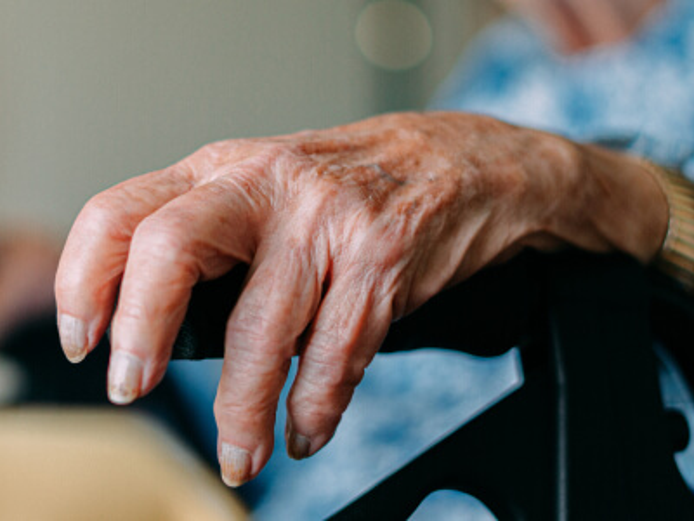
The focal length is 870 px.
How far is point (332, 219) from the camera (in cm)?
21.7
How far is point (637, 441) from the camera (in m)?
0.228
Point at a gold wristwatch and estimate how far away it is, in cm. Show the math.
Position in the image: (686, 228)
Endpoints: (679, 172), (693, 289)
Size in the image = sqrt((693 - 679)^2 + (289 - 172)^2) = 118 px
Real size ≈ 4.2 cm
Depth = focal length * real size / size in the image = 870 * 4.2 / 118 = 31.0 cm
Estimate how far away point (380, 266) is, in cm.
21.9
